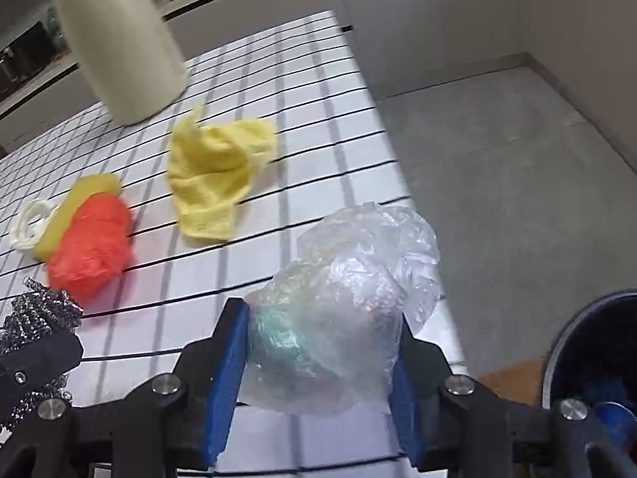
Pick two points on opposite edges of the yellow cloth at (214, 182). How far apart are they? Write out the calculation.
Actual size: about 8.7 cm
Edges: (203, 238), (227, 124)
Apparent size = sqrt((227 - 203)^2 + (238 - 124)^2) = 116 px
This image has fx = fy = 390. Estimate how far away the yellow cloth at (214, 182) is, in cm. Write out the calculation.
Distance = focal length * actual size / apparent size = 390 * 8.7 / 116 = 29.2 cm
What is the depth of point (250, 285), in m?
0.23
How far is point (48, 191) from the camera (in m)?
0.44
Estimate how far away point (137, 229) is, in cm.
31.4
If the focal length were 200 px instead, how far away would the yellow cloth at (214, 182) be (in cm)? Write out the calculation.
Distance = focal length * actual size / apparent size = 200 * 8.7 / 116 = 15.0 cm
